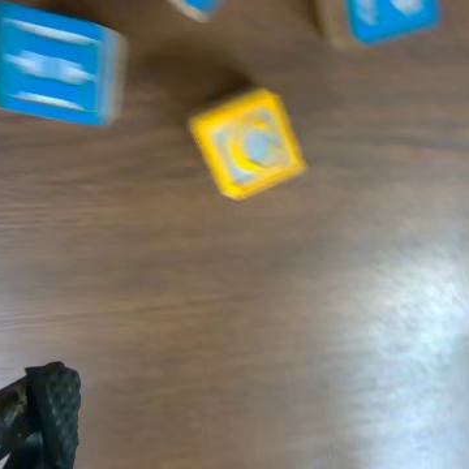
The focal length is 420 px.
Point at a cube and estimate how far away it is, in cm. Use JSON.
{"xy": [242, 132], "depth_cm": 14.7}
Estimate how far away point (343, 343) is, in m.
0.23
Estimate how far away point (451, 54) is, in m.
0.18
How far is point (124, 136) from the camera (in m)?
0.17
